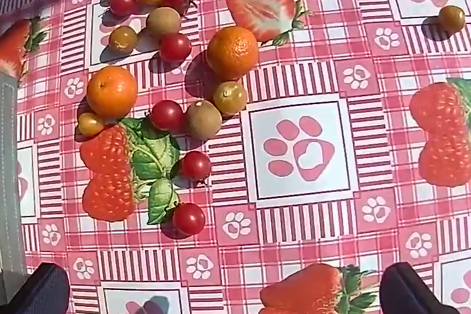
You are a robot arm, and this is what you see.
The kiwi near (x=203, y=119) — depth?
24.9 cm

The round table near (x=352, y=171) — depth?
24.7 cm

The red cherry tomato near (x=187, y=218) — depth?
24.8 cm

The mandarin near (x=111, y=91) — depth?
25.7 cm

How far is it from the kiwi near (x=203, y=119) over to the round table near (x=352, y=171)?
11.0 cm

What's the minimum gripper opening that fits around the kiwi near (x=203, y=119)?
2.6 cm

